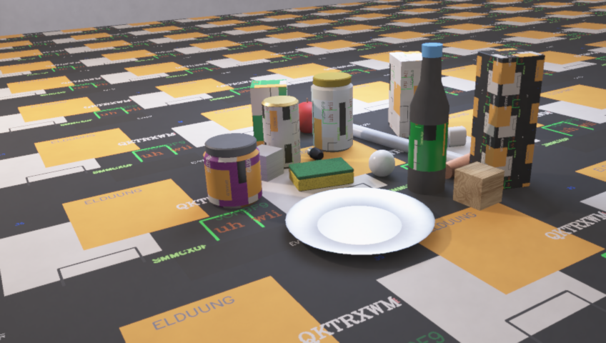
depth at the spot at pixel <528, 143>: 86.7 cm.
the spot at pixel <276, 186> distance from lens: 93.5 cm.
more distant: the plug at <457, 136> or the sponge at <321, 174>: The plug.
the cube at <478, 185> z distance from camera: 81.1 cm.
